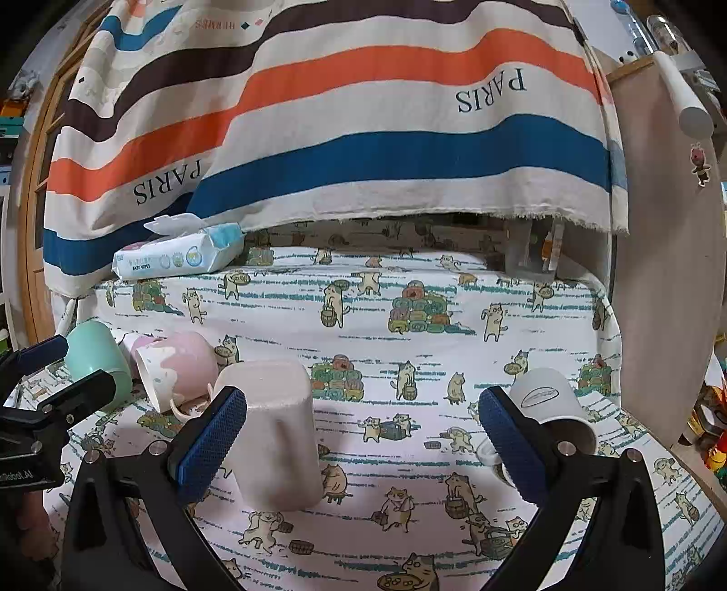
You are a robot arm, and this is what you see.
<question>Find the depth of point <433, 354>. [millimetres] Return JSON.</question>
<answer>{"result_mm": 339}</answer>
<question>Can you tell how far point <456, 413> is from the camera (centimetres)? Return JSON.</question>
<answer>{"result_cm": 30.2}</answer>
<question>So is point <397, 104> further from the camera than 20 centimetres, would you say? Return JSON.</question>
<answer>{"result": true}</answer>
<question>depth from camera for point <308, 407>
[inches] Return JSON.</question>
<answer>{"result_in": 6.3}</answer>
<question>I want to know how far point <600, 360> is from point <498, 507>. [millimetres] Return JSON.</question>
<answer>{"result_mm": 309}</answer>
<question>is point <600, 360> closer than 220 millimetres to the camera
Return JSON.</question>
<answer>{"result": false}</answer>
